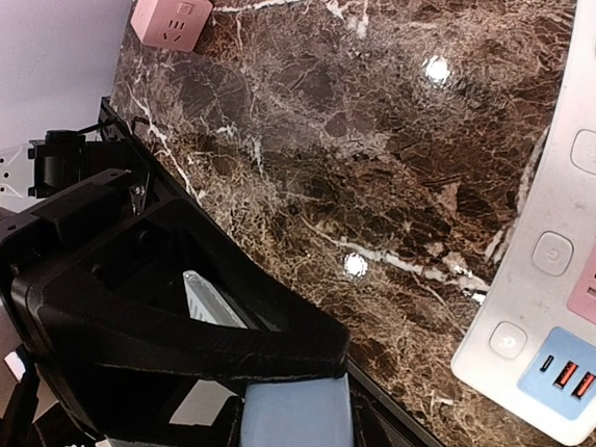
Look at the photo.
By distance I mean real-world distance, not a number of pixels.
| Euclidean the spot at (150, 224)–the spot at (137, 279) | 1.8 centimetres |
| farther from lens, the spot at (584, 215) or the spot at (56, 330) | the spot at (584, 215) |
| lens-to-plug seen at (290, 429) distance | 6.7 centimetres |
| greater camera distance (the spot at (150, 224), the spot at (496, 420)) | the spot at (496, 420) |
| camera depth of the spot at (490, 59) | 14.7 centimetres |
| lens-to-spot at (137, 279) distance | 9.9 centimetres |
